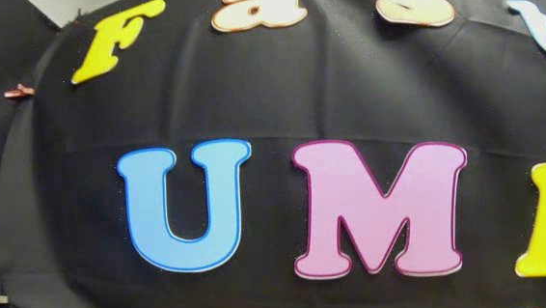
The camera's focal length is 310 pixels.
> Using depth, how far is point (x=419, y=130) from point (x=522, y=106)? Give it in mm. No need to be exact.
266
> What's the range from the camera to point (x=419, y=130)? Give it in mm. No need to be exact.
577
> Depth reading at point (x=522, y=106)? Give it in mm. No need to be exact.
518
